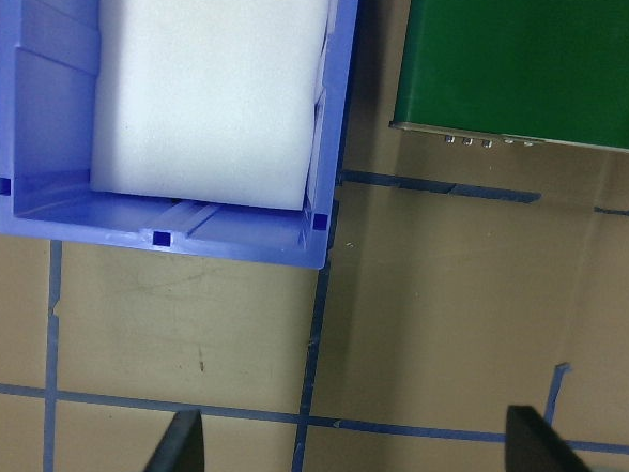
The spot at 463,414 closer than the spot at 558,451? (Y/N)
N

is the spot at 233,248 closer than 0.2 metres to the camera
(Y/N)
N

How much further from the camera does the spot at 6,283 appear to be than the spot at 316,96? In m, please.
0.059

Of the spot at 281,223 and the spot at 596,221, which sits deeper in the scene?
spot at 596,221

How far is the spot at 596,221 from the spot at 463,414? In m, please.
0.219

Distance between the spot at 316,96 and the spot at 558,451 please
In m, please.
0.321

